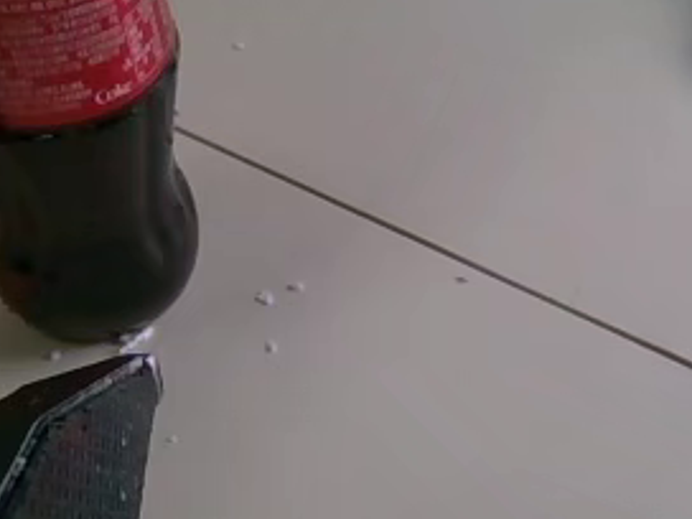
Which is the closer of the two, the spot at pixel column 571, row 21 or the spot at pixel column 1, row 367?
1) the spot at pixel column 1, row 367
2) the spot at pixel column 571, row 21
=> 1
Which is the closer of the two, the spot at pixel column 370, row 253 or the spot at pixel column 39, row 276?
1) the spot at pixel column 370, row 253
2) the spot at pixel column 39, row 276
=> 2
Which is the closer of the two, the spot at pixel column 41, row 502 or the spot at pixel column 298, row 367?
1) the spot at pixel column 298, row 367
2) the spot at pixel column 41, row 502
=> 2
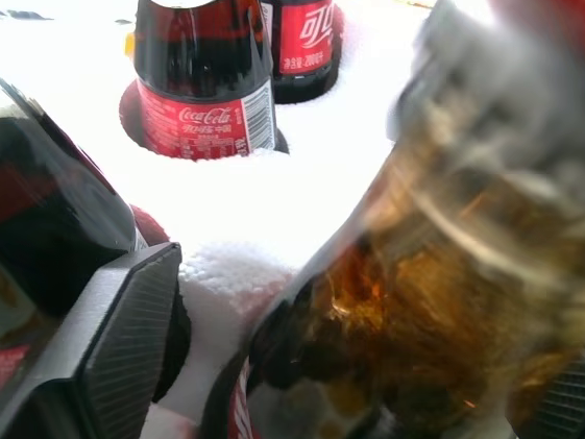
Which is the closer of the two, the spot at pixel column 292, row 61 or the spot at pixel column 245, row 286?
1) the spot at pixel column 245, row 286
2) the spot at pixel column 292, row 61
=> 1
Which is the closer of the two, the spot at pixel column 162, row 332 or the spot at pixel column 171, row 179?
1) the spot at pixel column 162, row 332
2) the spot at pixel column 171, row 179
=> 1
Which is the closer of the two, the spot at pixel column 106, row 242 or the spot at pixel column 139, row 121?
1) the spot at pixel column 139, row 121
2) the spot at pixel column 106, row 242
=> 2
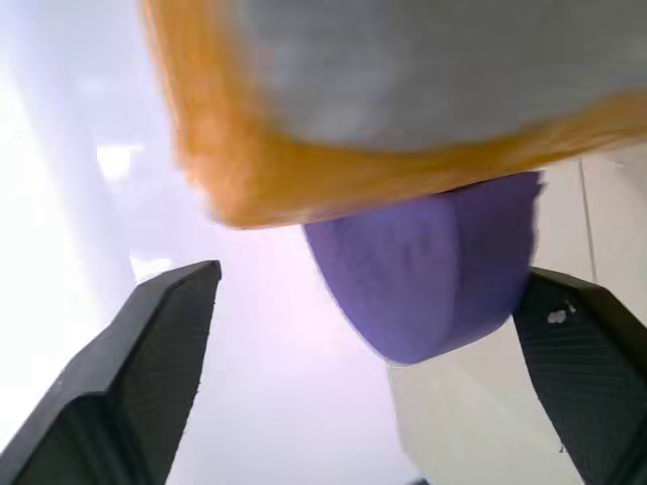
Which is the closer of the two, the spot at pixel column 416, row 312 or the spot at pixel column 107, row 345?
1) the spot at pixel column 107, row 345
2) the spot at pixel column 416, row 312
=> 1
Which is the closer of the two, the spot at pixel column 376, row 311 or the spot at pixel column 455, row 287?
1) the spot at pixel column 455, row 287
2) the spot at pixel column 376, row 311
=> 1
